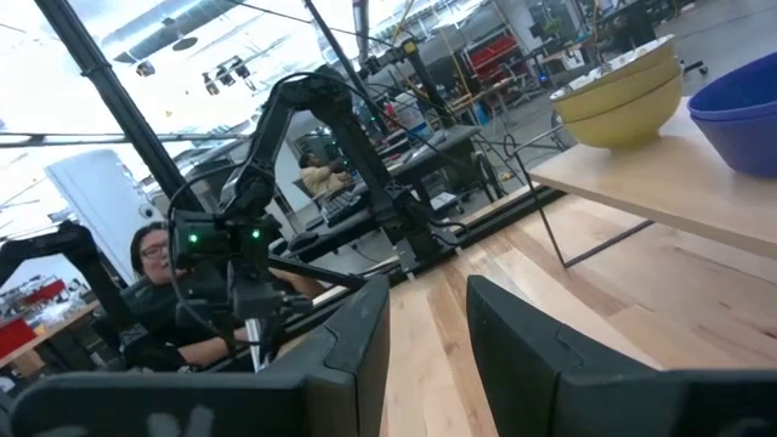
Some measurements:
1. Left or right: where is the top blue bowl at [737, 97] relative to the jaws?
right
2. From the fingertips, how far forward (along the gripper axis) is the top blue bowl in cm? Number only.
21.3
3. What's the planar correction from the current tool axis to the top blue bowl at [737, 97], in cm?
right by 25.2 and up by 3.8
